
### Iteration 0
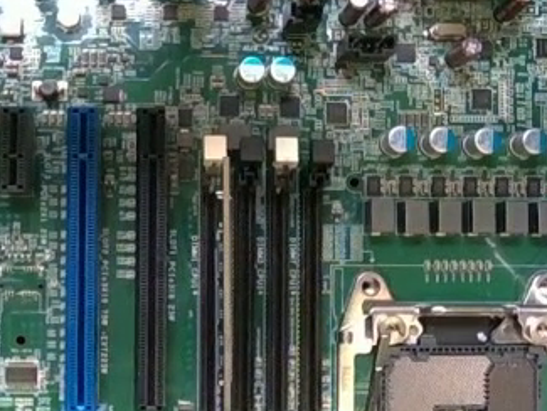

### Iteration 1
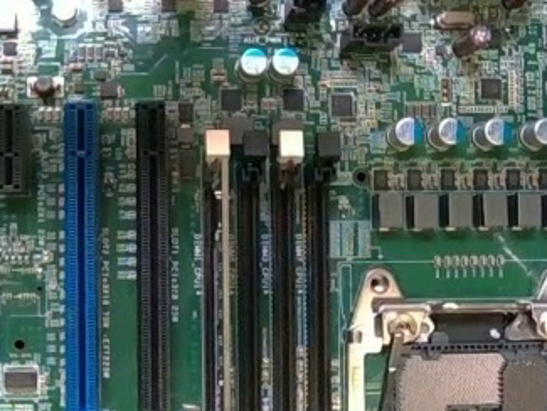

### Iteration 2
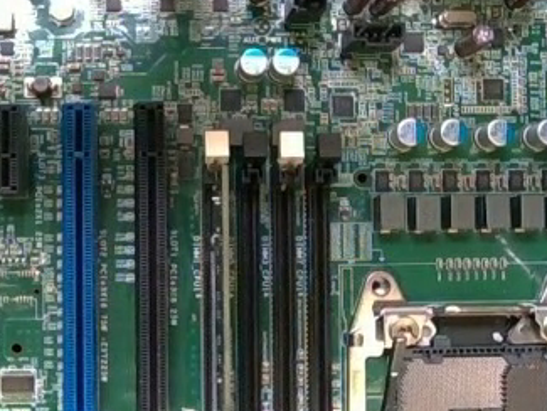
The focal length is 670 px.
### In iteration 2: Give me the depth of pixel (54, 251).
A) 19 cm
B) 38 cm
A) 19 cm

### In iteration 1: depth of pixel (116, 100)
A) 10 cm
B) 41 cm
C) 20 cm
C) 20 cm

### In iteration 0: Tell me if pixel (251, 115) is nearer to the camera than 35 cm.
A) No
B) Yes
B) Yes

